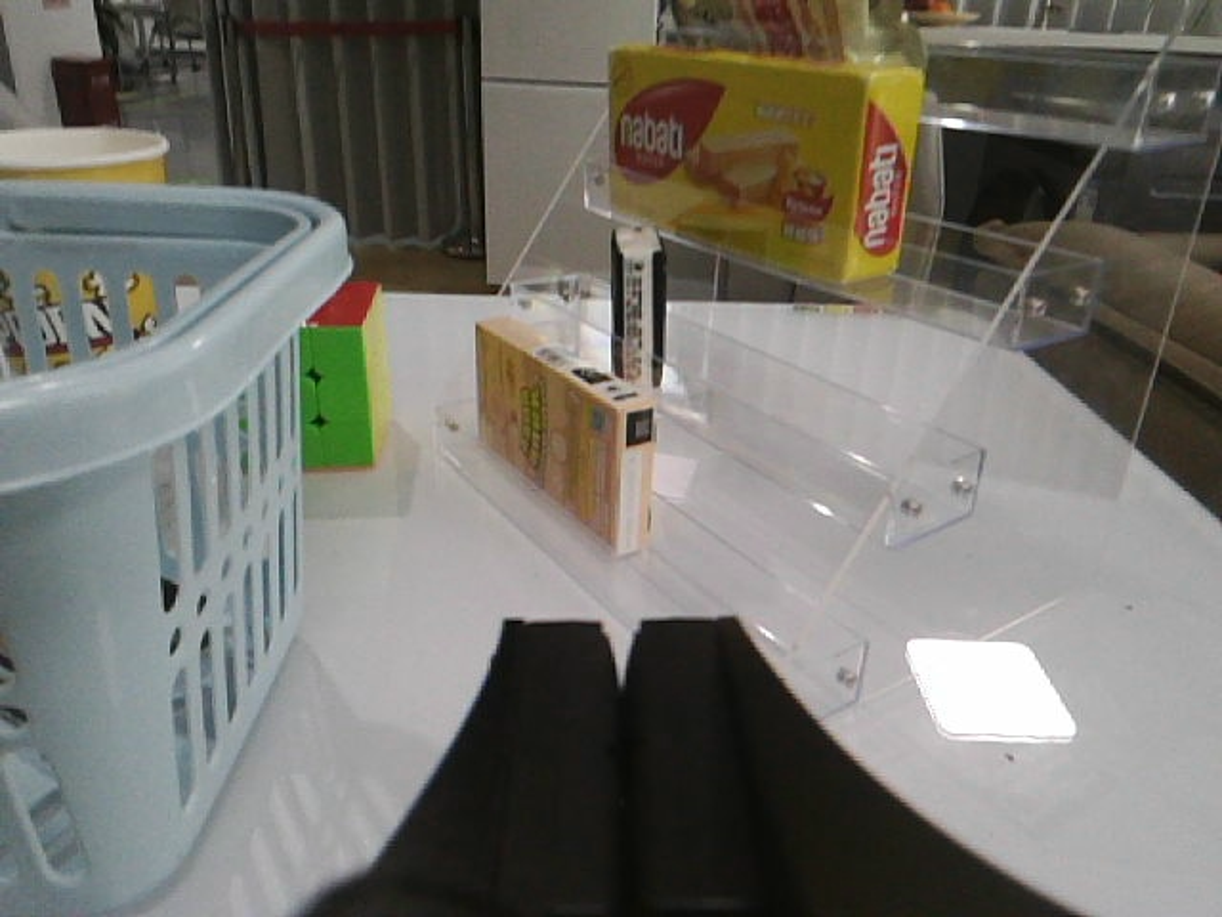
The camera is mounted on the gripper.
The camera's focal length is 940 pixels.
### Exceeds 5 centimetres in width: the yellow wafer box at (774, 161)?
yes

### From where the camera stands, is the basket at (117, 711) or the tan box at (569, 425) closer?
the basket

### So how far is the tan box at (569, 425) from the yellow wafer box at (774, 161)? Roughly is fine. Don't use digits.
seventeen centimetres

